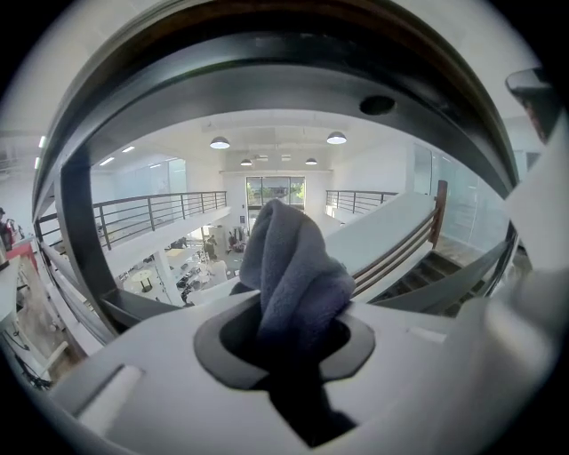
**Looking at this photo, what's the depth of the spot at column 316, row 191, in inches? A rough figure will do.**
approximately 252 in

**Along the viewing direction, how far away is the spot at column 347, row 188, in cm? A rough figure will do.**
approximately 451 cm

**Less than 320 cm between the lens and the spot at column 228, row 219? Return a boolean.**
false

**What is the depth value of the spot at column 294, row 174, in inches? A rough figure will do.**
approximately 243 in

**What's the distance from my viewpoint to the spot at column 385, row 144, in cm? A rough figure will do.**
approximately 235 cm

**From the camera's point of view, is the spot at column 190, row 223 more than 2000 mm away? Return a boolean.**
true

